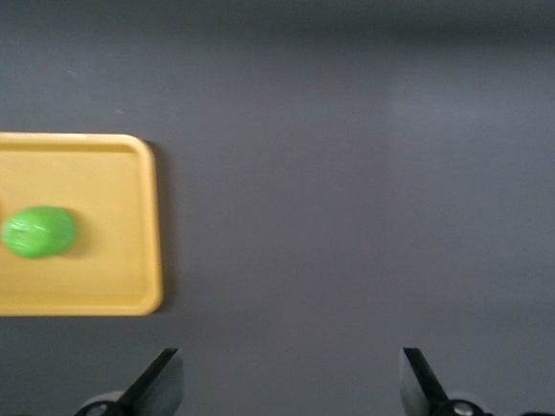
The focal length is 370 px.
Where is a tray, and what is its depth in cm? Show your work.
Location: (97, 176)
Edge pixels: (80, 134), (80, 315)
Size in pixels = 315 - 134 = 181 px
Actual size ≈ 27.0 cm
Depth = focal length * actual size / size in pixels = 370 * 27.0 / 181 = 55.2 cm
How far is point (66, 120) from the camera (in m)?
0.533
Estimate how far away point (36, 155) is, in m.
0.538
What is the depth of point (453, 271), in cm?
59.0
